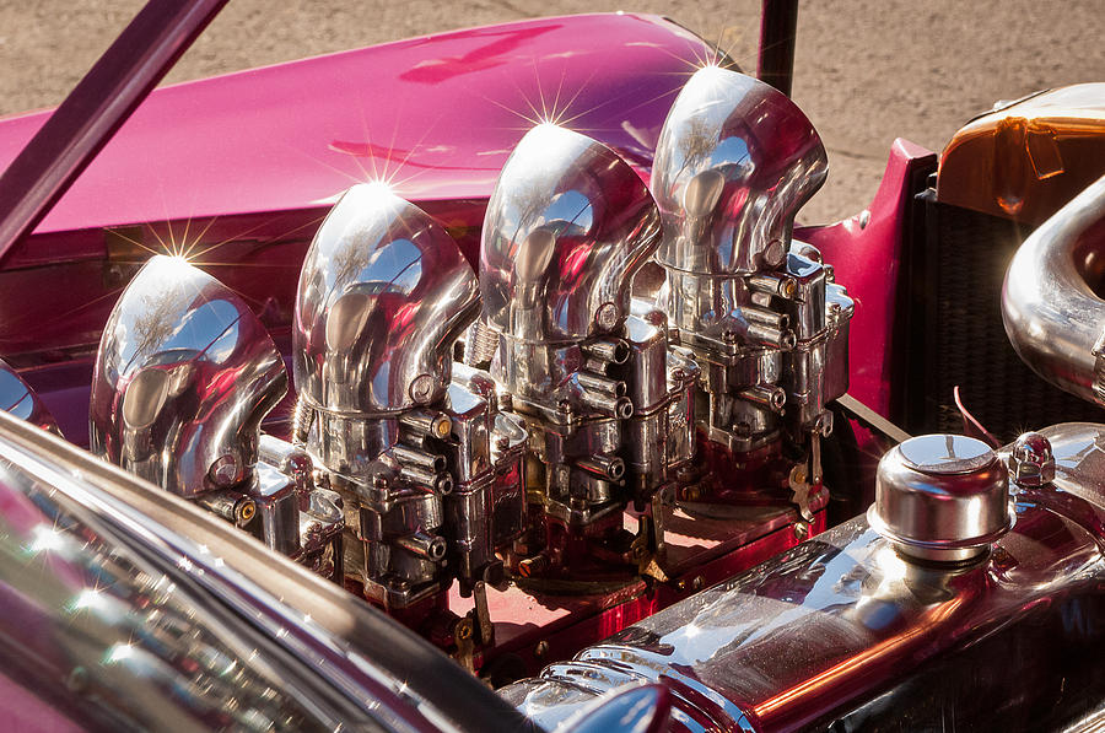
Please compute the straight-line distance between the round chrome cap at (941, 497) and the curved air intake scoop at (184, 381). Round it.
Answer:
43 centimetres
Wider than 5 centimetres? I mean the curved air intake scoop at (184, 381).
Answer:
Yes
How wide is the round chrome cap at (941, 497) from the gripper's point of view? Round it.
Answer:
7 centimetres
